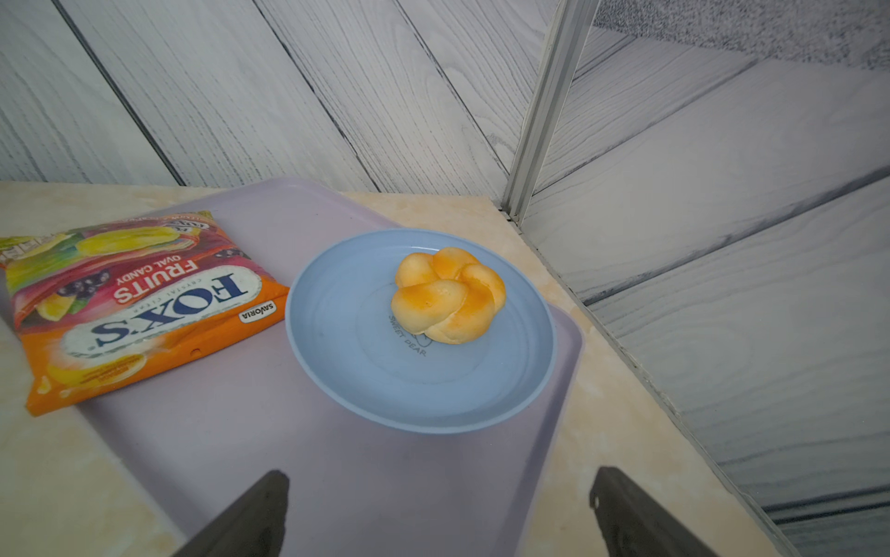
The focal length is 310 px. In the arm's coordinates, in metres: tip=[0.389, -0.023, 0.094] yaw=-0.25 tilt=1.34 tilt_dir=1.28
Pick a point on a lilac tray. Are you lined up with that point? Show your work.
Lilac tray: pixel (217, 434)
Going straight down, the gripper lands at: (415, 550)
Gap right in the image ≈ -0.107 m
Gap up in the image ≈ 0.040 m
Image right, in the arm's axes = (cos(yaw), sin(yaw)) = (cos(-0.25), sin(-0.25)) = (0.969, -0.247)
Image up, in the arm's axes = (-sin(yaw), cos(yaw)) = (0.247, 0.969)
Move = gap right · image right + gap up · image up = -0.107 · (0.969, -0.247) + 0.040 · (0.247, 0.969) = (-0.094, 0.065) m
Target = tip + move = (0.389, -0.023) + (-0.094, 0.065) = (0.295, 0.042) m
Distance to move = √((-0.094)² + 0.065²) = 0.114 m
Lined up (within 0.02 m)? 0.114 ≥ 0.02, so no
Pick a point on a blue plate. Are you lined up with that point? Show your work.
Blue plate: pixel (361, 367)
Going straight down, the gripper lands at: (415, 550)
Gap right in the image ≈ -0.041 m
Gap up in the image ≈ 0.080 m
Image right, in the arm's axes = (cos(yaw), sin(yaw)) = (cos(-0.25), sin(-0.25)) = (0.969, -0.247)
Image up, in the arm's axes = (-sin(yaw), cos(yaw)) = (0.247, 0.969)
Move = gap right · image right + gap up · image up = -0.041 · (0.969, -0.247) + 0.080 · (0.247, 0.969) = (-0.020, 0.088) m
Target = tip + move = (0.389, -0.023) + (-0.020, 0.088) = (0.369, 0.065) m
Distance to move = √((-0.020)² + 0.088²) = 0.090 m
Lined up (within 0.02 m)? 0.090 ≥ 0.02, so no
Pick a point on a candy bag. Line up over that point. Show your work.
Candy bag: pixel (134, 308)
Going straight down, the gripper lands at: (415, 550)
Gap right in the image ≈ -0.169 m
Gap up in the image ≈ 0.089 m
Image right, in the arm's axes = (cos(yaw), sin(yaw)) = (cos(-0.25), sin(-0.25)) = (0.969, -0.247)
Image up, in the arm's axes = (-sin(yaw), cos(yaw)) = (0.247, 0.969)
Move = gap right · image right + gap up · image up = -0.169 · (0.969, -0.247) + 0.089 · (0.247, 0.969) = (-0.142, 0.128) m
Target = tip + move = (0.389, -0.023) + (-0.142, 0.128) = (0.247, 0.105) m
Distance to move = √((-0.142)² + 0.128²) = 0.191 m
Lined up to begin with (within 0.02 m)? 0.191 ≥ 0.02, so no
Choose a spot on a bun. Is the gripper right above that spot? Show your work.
Bun: pixel (448, 293)
Going straight down, the gripper lands at: (415, 550)
Gap right in the image ≈ 0.008 m
Gap up in the image ≈ 0.119 m
Image right, in the arm's axes = (cos(yaw), sin(yaw)) = (cos(-0.25), sin(-0.25)) = (0.969, -0.247)
Image up, in the arm's axes = (-sin(yaw), cos(yaw)) = (0.247, 0.969)
Move = gap right · image right + gap up · image up = 0.008 · (0.969, -0.247) + 0.119 · (0.247, 0.969) = (0.037, 0.113) m
Target = tip + move = (0.389, -0.023) + (0.037, 0.113) = (0.426, 0.090) m
Distance to move = √(0.037² + 0.113²) = 0.119 m
Lined up (within 0.02 m)? 0.119 ≥ 0.02, so no
